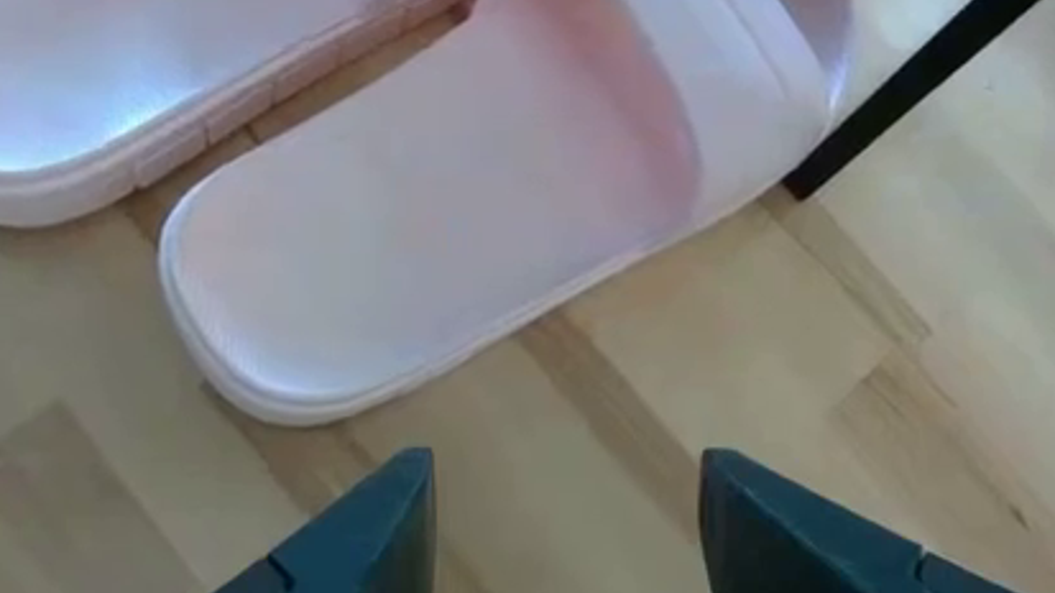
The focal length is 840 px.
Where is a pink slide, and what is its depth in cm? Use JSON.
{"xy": [606, 113], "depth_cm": 25.1}
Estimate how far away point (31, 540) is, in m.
0.213
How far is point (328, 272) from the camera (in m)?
0.226
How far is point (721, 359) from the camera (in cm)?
27.0
